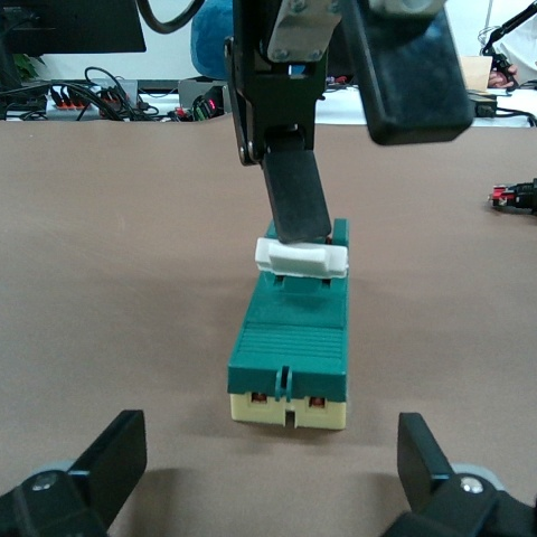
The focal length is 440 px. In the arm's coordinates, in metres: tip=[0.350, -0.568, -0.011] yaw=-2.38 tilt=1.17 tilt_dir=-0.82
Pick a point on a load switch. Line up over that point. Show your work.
Load switch: pixel (290, 335)
Going straight down, the gripper lands at: (271, 437)
Offset right in the picture: about 0.007 m
Offset up in the picture: about 0.022 m
Picture right, in the arm's axes = (cos(yaw), sin(yaw)) = (cos(-2.38), sin(-2.38)) = (-0.724, -0.690)
Picture up, in the arm's axes = (-sin(yaw), cos(yaw)) = (0.690, -0.724)
Move = offset right * picture right + offset up * picture up = 0.007 * (-0.724, -0.690) + 0.022 * (0.690, -0.724) = (0.010, -0.021) m
Target = tip + move = (0.350, -0.568) + (0.010, -0.021) = (0.360, -0.589) m
Distance to move = sqrt(0.010^2 + (-0.021)^2) = 0.023 m
Already lined up (within 0.02 m)? 0.023 >= 0.02, so no
